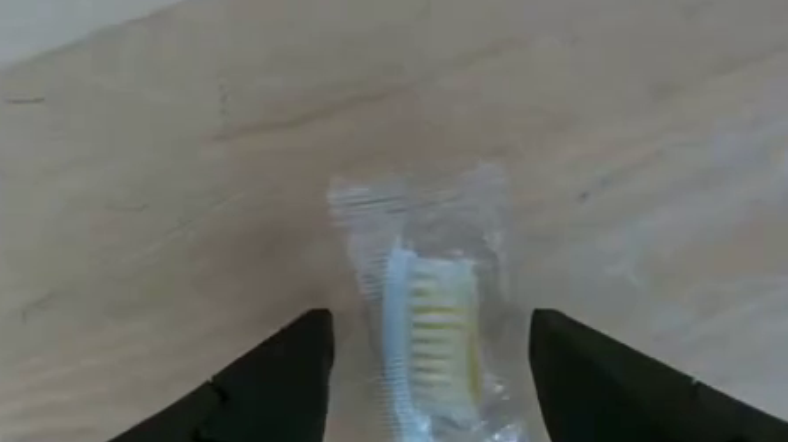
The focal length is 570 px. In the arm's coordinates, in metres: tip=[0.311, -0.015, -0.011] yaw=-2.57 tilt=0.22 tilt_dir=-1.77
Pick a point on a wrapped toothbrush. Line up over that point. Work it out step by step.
Wrapped toothbrush: pixel (436, 368)
Going straight down, the gripper lands at: (425, 328)
Offset right in the picture ≈ 0.002 m
Offset up in the picture ≈ -0.008 m
Picture right, in the arm's axes = (cos(yaw), sin(yaw)) = (cos(-2.57), sin(-2.57)) = (-0.841, -0.541)
Picture up, in the arm's axes = (-sin(yaw), cos(yaw)) = (0.541, -0.841)
Move = offset right × picture right + offset up × picture up = 0.002 × (-0.841, -0.541) + (-0.008) × (0.541, -0.841) = (-0.006, 0.006) m
Target = tip + move = (0.311, -0.015) + (-0.006, 0.006) = (0.305, -0.009) m
Distance to move = √((-0.006)² + 0.006²) = 0.008 m
Already lined up (within 0.02 m)? 0.008 < 0.02, so yes
